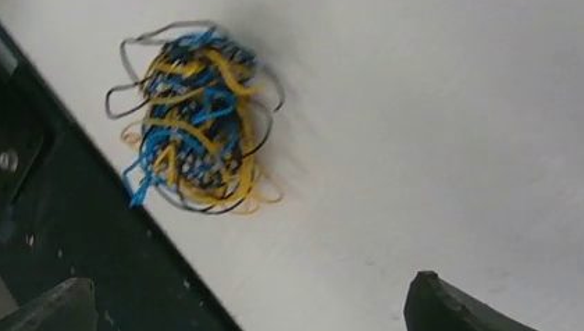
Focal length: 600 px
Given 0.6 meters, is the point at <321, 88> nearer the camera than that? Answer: yes
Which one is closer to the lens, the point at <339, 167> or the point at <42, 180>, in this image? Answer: the point at <339, 167>
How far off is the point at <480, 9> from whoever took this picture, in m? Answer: 0.263 meters
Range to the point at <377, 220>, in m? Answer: 0.282 meters
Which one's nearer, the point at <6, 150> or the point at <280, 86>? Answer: the point at <280, 86>
